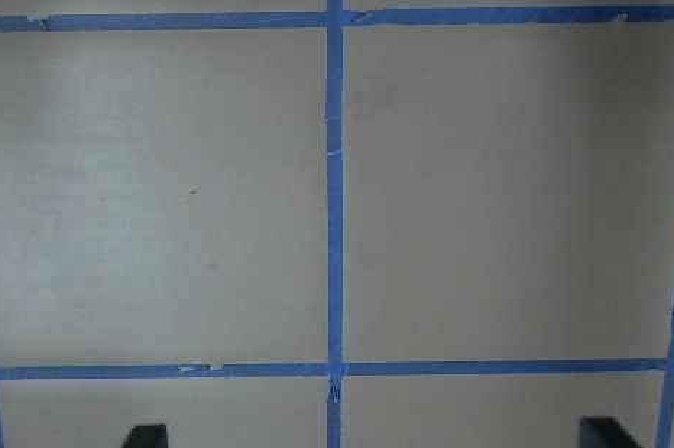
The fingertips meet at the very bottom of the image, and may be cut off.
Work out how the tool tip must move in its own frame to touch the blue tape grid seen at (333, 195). Left: 0.4 cm, up: 2.6 cm, forward: 28.5 cm
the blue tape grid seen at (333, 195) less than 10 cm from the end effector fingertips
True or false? False
